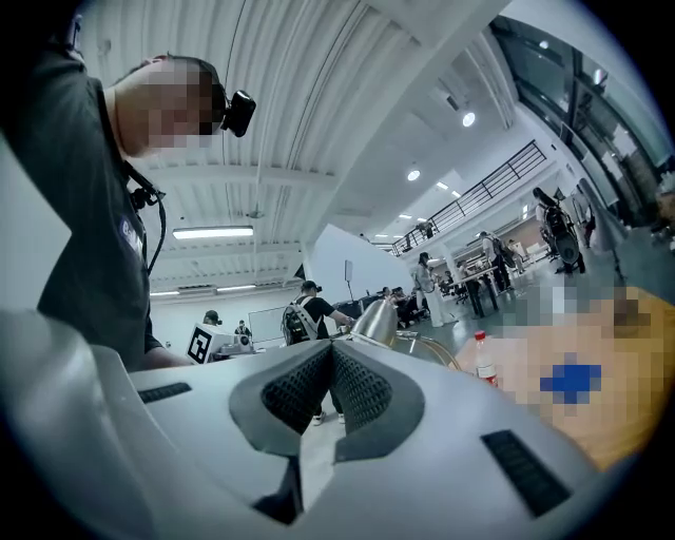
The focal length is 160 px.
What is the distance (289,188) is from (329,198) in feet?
1.912

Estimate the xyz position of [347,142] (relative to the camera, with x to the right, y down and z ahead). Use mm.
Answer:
(131, -1423, 1586)

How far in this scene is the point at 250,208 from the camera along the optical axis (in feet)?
7.024

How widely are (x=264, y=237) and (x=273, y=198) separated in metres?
1.101

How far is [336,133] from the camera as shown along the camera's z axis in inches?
56.72

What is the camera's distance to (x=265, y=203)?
7.089 ft

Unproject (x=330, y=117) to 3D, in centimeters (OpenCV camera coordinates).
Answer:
(-5.7, -147.3, 125.0)

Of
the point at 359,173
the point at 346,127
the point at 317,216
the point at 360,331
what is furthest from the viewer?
the point at 317,216

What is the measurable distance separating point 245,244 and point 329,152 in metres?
2.422

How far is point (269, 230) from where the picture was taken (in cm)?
283.5

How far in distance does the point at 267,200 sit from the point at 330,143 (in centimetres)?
118.9

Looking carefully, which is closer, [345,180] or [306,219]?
[345,180]

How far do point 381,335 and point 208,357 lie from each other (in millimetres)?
256

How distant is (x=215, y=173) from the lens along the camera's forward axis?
1318 millimetres

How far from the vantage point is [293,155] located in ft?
5.179

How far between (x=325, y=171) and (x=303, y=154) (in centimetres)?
40.5

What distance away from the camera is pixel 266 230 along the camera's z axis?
9.160 feet

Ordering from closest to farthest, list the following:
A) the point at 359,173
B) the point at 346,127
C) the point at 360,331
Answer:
the point at 360,331, the point at 346,127, the point at 359,173

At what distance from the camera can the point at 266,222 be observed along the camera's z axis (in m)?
2.577

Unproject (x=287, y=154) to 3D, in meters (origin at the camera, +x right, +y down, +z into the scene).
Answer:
(-0.553, -1.249, 1.547)

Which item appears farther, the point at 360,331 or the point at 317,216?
the point at 317,216

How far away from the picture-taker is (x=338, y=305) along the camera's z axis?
10.472 feet
